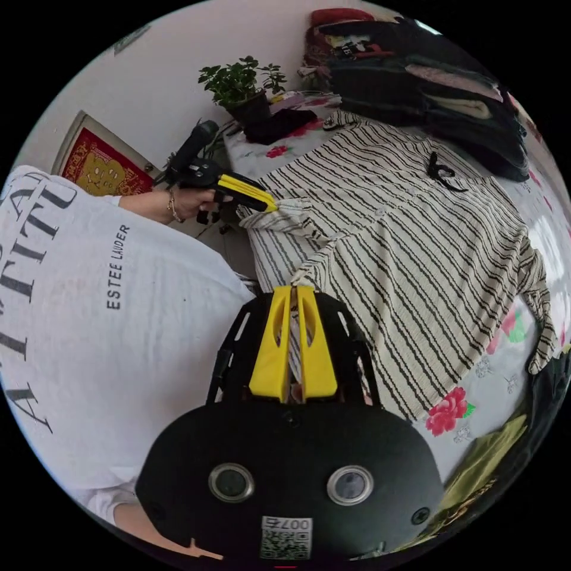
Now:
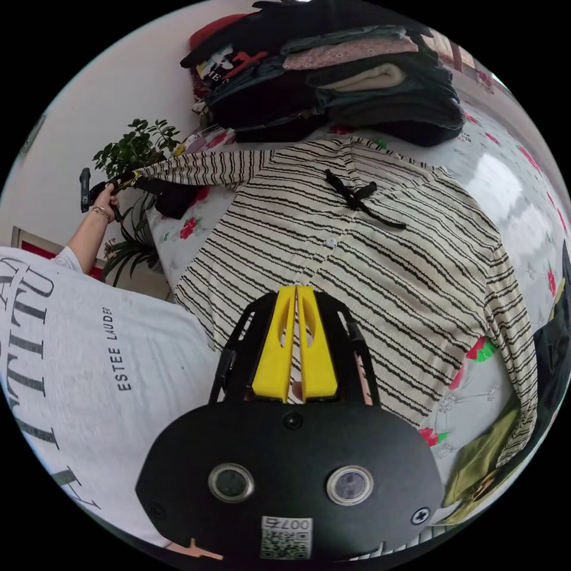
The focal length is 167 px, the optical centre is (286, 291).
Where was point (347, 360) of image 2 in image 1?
on the gripper
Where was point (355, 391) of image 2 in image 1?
on the gripper
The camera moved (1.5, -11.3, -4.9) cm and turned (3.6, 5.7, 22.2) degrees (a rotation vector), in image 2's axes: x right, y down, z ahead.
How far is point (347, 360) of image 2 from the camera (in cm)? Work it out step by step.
Same point in image 1: it moves with the camera, so can't triangulate
Depth ≈ 6.7 cm
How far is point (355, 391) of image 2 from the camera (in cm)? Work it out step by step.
Same point in image 1: it moves with the camera, so can't triangulate
Depth ≈ 5.5 cm
